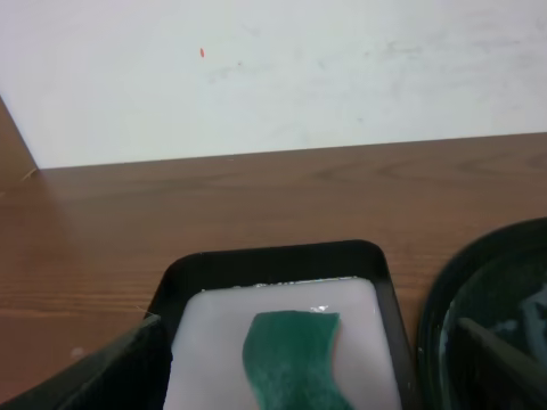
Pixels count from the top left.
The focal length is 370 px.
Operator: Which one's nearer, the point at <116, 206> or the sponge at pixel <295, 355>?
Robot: the sponge at pixel <295, 355>
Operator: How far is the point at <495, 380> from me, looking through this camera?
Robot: about 2.7 inches
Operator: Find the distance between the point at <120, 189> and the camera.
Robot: about 22.9 inches
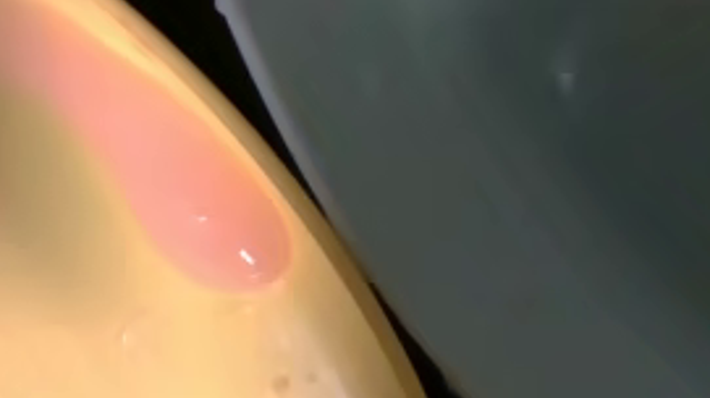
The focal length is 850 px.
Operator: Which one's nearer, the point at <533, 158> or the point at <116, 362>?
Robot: the point at <533, 158>
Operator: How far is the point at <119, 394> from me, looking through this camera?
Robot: about 4.2 inches
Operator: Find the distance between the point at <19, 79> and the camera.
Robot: about 4.0 inches
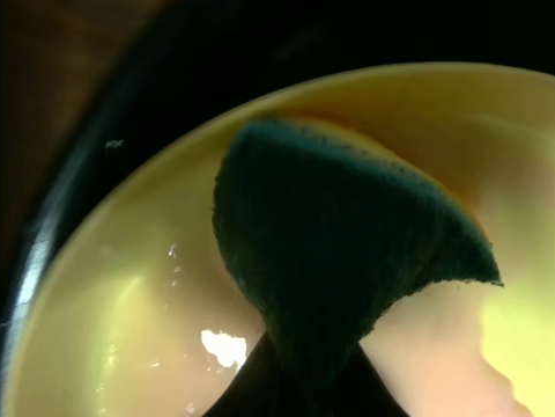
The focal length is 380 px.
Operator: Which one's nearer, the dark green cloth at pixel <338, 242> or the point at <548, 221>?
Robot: the dark green cloth at pixel <338, 242>
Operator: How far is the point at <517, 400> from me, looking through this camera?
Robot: about 4.4 inches
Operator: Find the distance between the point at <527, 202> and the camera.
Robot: about 3.8 inches
